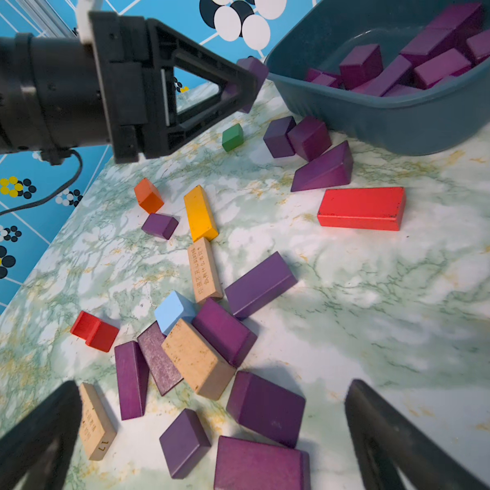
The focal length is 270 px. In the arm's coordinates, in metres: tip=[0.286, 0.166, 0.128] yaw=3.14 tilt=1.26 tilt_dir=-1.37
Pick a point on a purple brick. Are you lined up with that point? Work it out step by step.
Purple brick: at (186, 444)
Where the gripper would land if lowered vertically: (309, 446)
Offset right in the image ~ -0.084 m
Offset up in the image ~ 0.004 m
Image right, in the arm's axes = (cos(yaw), sin(yaw)) = (cos(3.14), sin(3.14)) = (-1.000, 0.002)
Image up, in the arm's axes = (-sin(yaw), cos(yaw)) = (-0.002, -1.000)
Move = offset right * image right + offset up * image up = -0.084 * (-1.000, 0.002) + 0.004 * (-0.002, -1.000) = (0.084, -0.004) m
Goal = tip + move = (0.286, 0.166) + (0.084, -0.004) = (0.370, 0.162) m
Distance to move = sqrt(0.084**2 + (-0.004)**2) = 0.084 m
Lined up (within 0.02 m)? 0.084 >= 0.02, so no
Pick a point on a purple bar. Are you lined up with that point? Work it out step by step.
Purple bar: at (270, 279)
Where the gripper would land if lowered vertically: (309, 446)
Offset right in the image ~ -0.001 m
Offset up in the image ~ 0.107 m
Image right, in the arm's axes = (cos(yaw), sin(yaw)) = (cos(3.14), sin(3.14)) = (-1.000, 0.002)
Image up, in the arm's axes = (-sin(yaw), cos(yaw)) = (-0.002, -1.000)
Move = offset right * image right + offset up * image up = -0.001 * (-1.000, 0.002) + 0.107 * (-0.002, -1.000) = (0.001, -0.107) m
Goal = tip + move = (0.286, 0.166) + (0.001, -0.107) = (0.287, 0.059) m
Distance to move = sqrt(0.001**2 + (-0.107)**2) = 0.107 m
Lined up (within 0.02 m)? 0.107 >= 0.02, so no
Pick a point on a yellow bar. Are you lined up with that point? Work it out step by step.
Yellow bar: at (197, 206)
Where the gripper would land if lowered vertically: (309, 446)
Offset right in the image ~ -0.077 m
Offset up in the image ~ 0.238 m
Image right, in the arm's axes = (cos(yaw), sin(yaw)) = (cos(3.14), sin(3.14)) = (-1.000, 0.002)
Image up, in the arm's axes = (-sin(yaw), cos(yaw)) = (-0.002, -1.000)
Move = offset right * image right + offset up * image up = -0.077 * (-1.000, 0.002) + 0.238 * (-0.002, -1.000) = (0.077, -0.238) m
Goal = tip + move = (0.286, 0.166) + (0.077, -0.238) = (0.363, -0.072) m
Distance to move = sqrt(0.077**2 + (-0.238)**2) = 0.250 m
Lined up (within 0.02 m)? 0.250 >= 0.02, so no
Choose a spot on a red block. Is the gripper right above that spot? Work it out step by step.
Red block: at (352, 208)
Where the gripper would land if lowered vertically: (309, 446)
Offset right in the image ~ 0.076 m
Offset up in the image ~ 0.141 m
Image right, in the arm's axes = (cos(yaw), sin(yaw)) = (cos(3.14), sin(3.14)) = (-1.000, 0.002)
Image up, in the arm's axes = (-sin(yaw), cos(yaw)) = (-0.002, -1.000)
Move = offset right * image right + offset up * image up = 0.076 * (-1.000, 0.002) + 0.141 * (-0.002, -1.000) = (-0.076, -0.141) m
Goal = tip + move = (0.286, 0.166) + (-0.076, -0.141) = (0.210, 0.025) m
Distance to move = sqrt((-0.076)**2 + (-0.141)**2) = 0.160 m
Lined up (within 0.02 m)? 0.160 >= 0.02, so no
